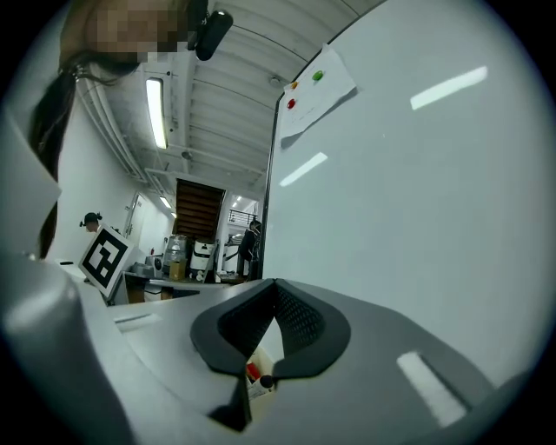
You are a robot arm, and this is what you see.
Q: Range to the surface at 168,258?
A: 2.6 meters
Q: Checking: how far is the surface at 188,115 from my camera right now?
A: 1.3 meters
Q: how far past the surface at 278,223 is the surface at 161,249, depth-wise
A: 4.5 meters
